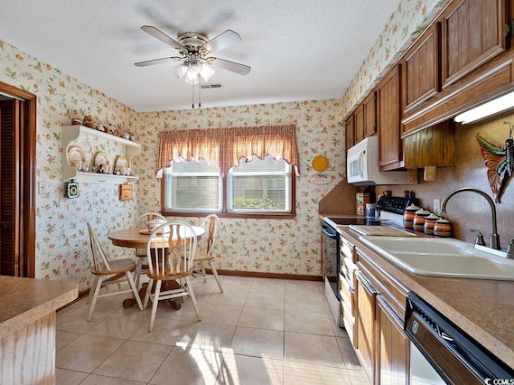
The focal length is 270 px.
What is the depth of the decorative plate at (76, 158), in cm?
290.8
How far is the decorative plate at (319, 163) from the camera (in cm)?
359.0
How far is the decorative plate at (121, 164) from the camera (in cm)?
367.4
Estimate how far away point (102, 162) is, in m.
3.286
